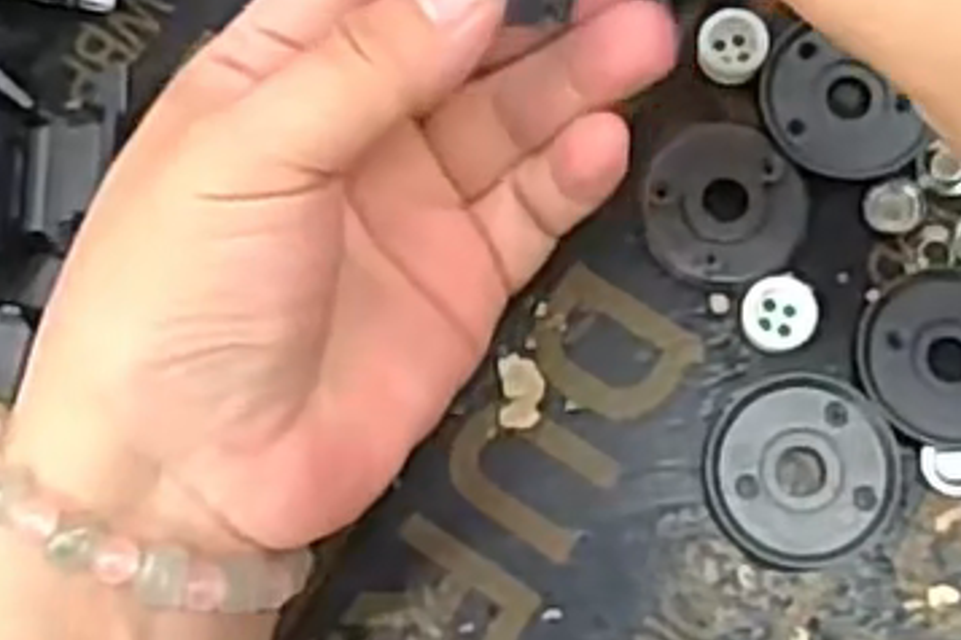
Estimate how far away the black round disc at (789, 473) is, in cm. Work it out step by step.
Edges: (703, 473), (900, 473)
Physical size ≈ 4.6 cm
Size in the image = 900 − 703 = 197 px
Focal length ≈ 1510 px
Distance = focal length × physical size / size in the image = 1510 × 4.6 / 197 = 35.3 cm
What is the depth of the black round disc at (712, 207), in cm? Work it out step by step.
Edges: (637, 207), (809, 207)
Physical size ≈ 4.2 cm
Size in the image = 809 − 637 = 172 px
Distance = focal length × physical size / size in the image = 1510 × 4.2 / 172 = 36.9 cm
